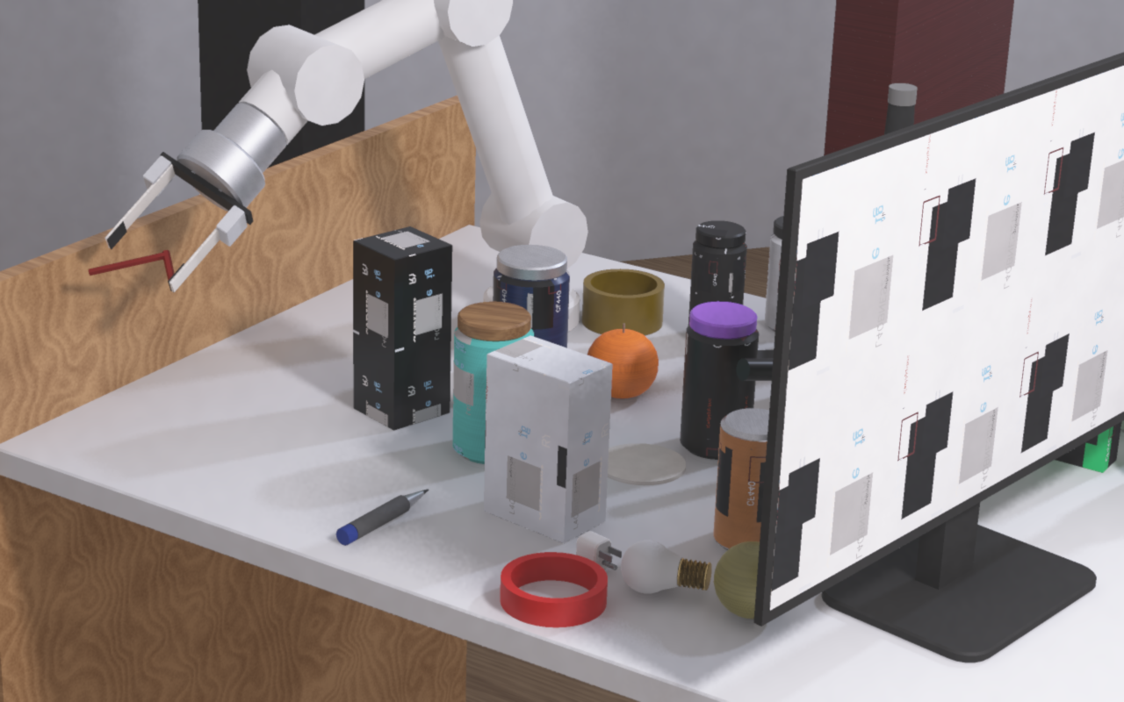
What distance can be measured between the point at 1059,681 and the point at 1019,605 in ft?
0.371

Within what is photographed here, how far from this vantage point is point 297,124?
2305mm

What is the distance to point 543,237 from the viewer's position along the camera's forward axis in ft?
8.239

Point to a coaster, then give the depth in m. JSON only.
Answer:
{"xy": [644, 464], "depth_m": 2.252}

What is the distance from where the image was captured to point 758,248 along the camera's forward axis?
217.07 inches

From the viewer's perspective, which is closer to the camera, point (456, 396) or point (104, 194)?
point (456, 396)

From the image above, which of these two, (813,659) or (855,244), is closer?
(855,244)

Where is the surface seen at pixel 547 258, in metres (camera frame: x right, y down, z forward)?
(-0.015, -0.097, 2.394)

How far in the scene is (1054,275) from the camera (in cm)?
199.3

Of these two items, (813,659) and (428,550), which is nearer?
(813,659)

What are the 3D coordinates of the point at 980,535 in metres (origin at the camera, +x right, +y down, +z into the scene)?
(0.389, 0.172, 2.120)

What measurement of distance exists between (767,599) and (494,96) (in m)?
0.821

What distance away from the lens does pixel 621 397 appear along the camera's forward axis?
2.395m

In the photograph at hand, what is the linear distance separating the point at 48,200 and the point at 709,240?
2683 mm

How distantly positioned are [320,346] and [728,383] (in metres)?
0.512

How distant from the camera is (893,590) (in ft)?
6.616

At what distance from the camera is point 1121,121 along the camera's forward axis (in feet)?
6.580

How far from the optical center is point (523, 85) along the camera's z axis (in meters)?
5.145
